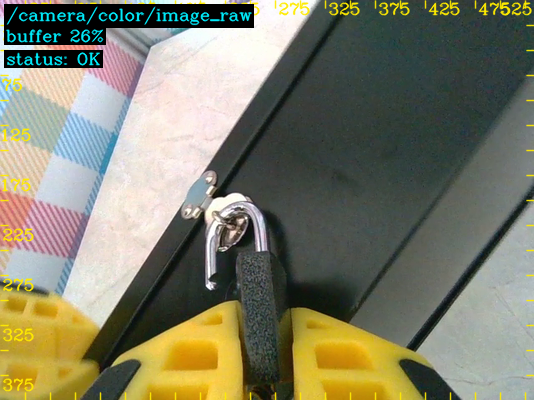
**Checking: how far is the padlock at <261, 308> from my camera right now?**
Its depth is about 7.4 cm.

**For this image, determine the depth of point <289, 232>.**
About 11.0 cm.

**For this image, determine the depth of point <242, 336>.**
7.4 cm, roughly.

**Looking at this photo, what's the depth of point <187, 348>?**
The depth is 7.2 cm.

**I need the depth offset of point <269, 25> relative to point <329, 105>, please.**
by 33.8 cm

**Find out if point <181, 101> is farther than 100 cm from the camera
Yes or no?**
No

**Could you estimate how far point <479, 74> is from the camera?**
About 9.0 cm.

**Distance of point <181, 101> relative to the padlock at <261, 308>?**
roughly 50.3 cm

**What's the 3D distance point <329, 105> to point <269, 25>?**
About 39.9 cm, straight-line.

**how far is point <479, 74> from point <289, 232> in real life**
It's about 7.1 cm.

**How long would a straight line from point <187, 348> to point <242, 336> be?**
Around 1.2 cm, point to point.

